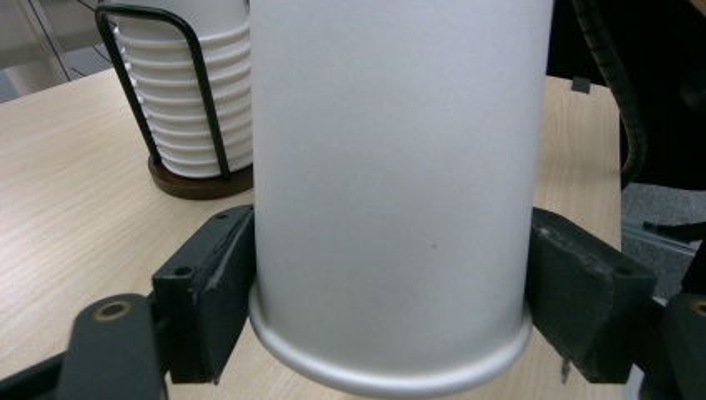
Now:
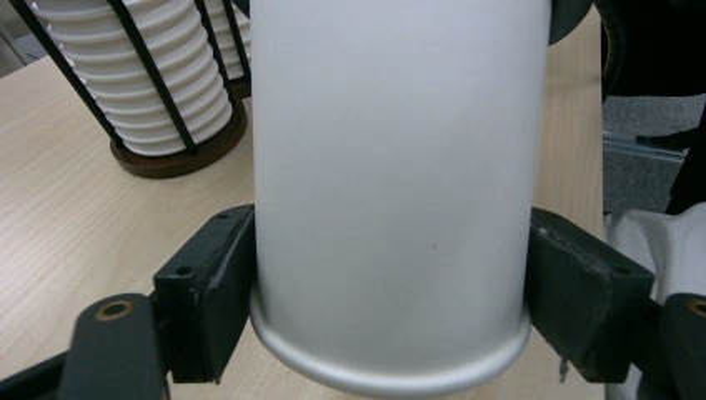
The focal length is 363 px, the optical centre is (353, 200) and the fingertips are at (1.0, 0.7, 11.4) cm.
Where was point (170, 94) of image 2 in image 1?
[218, 122]
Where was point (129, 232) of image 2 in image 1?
[153, 246]
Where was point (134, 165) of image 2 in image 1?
[167, 183]
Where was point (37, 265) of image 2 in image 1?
[60, 267]
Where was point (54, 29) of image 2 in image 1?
[127, 52]
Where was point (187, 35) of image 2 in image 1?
[244, 72]
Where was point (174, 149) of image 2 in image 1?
[209, 173]
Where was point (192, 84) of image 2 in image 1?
[240, 115]
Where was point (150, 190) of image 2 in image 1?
[179, 209]
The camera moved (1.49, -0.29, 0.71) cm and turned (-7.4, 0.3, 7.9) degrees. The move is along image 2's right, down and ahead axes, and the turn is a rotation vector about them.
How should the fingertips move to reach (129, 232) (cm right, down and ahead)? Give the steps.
Same point in image 1: (153, 246)
Lens distortion: small
Without the rotation = (153, 246) rotated by (7.4, -0.3, -7.9) degrees = (158, 226)
Parallax in x = 158 − 129 = 29 px
Pixels from centre = 158 − 353 = -195 px
Depth = (focal length × move right − pixels from centre × move ahead) ÷ parallax = (363 × 1.49 − (-195) × 0.71) ÷ 29 = (540.87 − (-138.45)) ÷ 29 = 679.32 ÷ 29 = 23.4 cm
Right of the camera ≈ -14.6 cm
Down from the camera ≈ 2.1 cm
From the fingertips = (right, down, depth) − fingertips = (-14.6, 2.1, 23.4) − (1.0, 0.7, 11.4) = (-15.6, 1.4, 12.0) cm
Between the fingers? no
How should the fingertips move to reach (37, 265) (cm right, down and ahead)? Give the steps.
Same point in image 1: (60, 267)
Lens distortion: small
Without the rotation = (60, 267) rotated by (7.4, -0.3, -7.9) degrees = (72, 259)
Parallax in x = 72 − 37 = 35 px
Pixels from centre = 72 − 353 = -281 px
Depth = (focal length × move right − pixels from centre × move ahead) ÷ parallax = (363 × 1.49 − (-281) × 0.71) ÷ 35 = (540.87 − (-199.51)) ÷ 35 = 740.38 ÷ 35 = 21.2 cm
Right of the camera ≈ -18.7 cm
Down from the camera ≈ 3.8 cm
From the fingertips = (right, down, depth) − fingertips = (-18.7, 3.8, 21.2) − (1.0, 0.7, 11.4) = (-19.7, 3.1, 9.8) cm
Between the fingers? no
